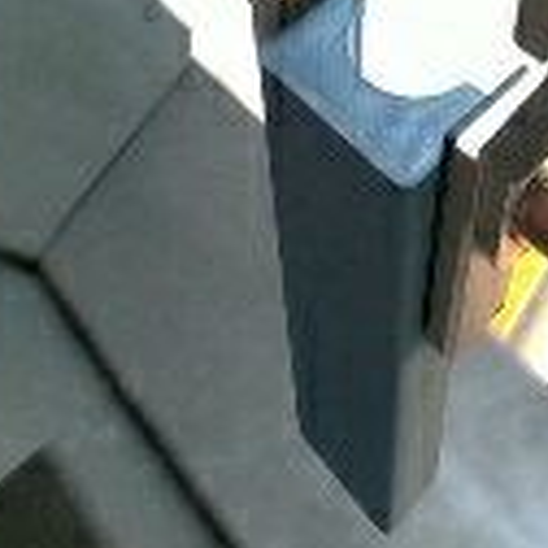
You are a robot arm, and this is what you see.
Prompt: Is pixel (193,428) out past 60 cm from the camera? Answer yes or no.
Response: No

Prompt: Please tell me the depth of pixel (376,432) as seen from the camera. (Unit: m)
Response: 0.151 m

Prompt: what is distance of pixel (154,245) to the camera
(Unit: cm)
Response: 47.0 cm

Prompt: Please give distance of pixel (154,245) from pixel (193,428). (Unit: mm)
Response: 125 mm

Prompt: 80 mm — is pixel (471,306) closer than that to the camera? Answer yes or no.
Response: No

